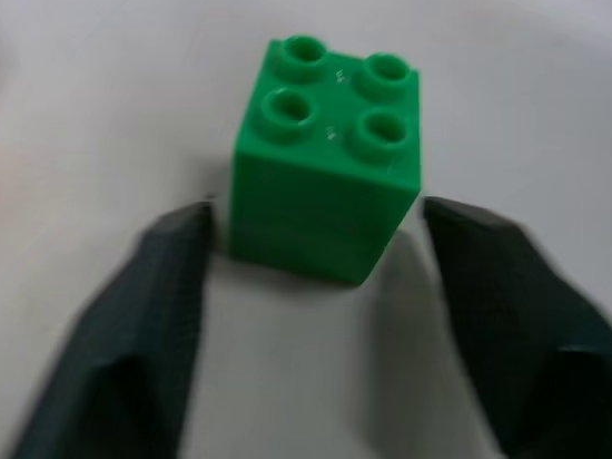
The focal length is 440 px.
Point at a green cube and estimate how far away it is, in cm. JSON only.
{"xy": [326, 185], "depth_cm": 7.9}
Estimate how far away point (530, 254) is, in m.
0.075
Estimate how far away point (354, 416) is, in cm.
8.4
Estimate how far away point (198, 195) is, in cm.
10.8
